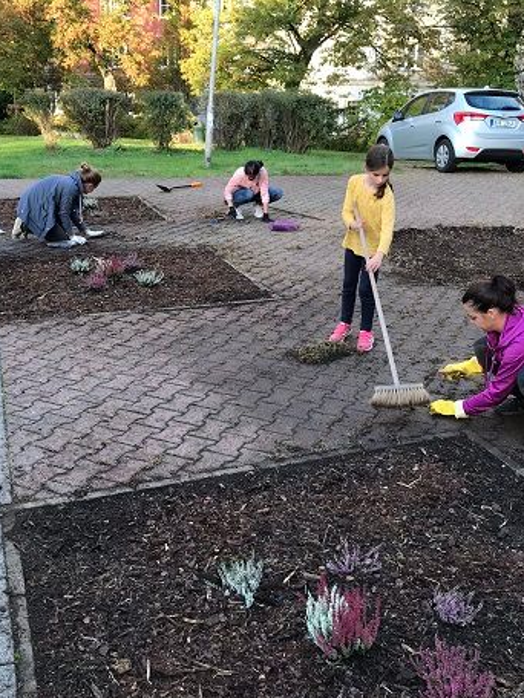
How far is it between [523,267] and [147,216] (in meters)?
5.52

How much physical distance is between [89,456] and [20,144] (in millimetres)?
23607

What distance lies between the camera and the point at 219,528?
3.42m

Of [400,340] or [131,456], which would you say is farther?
[400,340]

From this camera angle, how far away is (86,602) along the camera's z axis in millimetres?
2941

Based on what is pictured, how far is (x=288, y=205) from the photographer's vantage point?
42.6 ft

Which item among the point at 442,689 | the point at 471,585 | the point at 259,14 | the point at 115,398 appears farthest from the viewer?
the point at 259,14

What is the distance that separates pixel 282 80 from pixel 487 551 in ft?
81.5

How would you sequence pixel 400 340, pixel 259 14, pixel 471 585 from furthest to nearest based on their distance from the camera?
pixel 259 14 > pixel 400 340 > pixel 471 585

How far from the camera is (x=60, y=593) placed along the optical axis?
2.99 metres

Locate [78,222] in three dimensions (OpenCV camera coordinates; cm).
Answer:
(-224, -155, 933)

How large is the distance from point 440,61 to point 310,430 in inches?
962

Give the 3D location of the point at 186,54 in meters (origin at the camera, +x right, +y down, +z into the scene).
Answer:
(-3.66, -14.23, 36.61)

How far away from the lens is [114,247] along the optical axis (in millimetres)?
9190

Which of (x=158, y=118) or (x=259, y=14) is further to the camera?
(x=259, y=14)

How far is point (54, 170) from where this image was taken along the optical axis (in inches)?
637

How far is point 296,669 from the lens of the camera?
8.65 feet

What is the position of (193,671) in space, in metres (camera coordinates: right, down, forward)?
(-0.23, 1.08, 2.62)

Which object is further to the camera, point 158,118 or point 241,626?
point 158,118

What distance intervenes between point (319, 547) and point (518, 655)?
90 cm

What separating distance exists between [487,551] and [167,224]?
331 inches

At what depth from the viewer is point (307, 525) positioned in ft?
11.4

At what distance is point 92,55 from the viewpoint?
32.2 m
